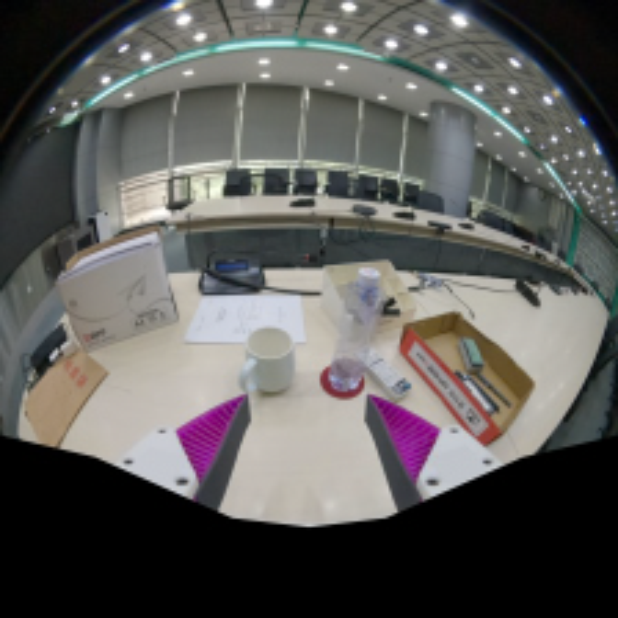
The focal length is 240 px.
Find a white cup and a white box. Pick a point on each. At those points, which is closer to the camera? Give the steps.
White cup: at (271, 362), depth ≈ 37.7 cm
White box: at (114, 291), depth ≈ 41.8 cm
Comparison: 37.7 < 41.8
Closer: white cup
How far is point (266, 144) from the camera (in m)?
4.09
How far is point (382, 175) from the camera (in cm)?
524.4
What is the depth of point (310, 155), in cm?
452.4
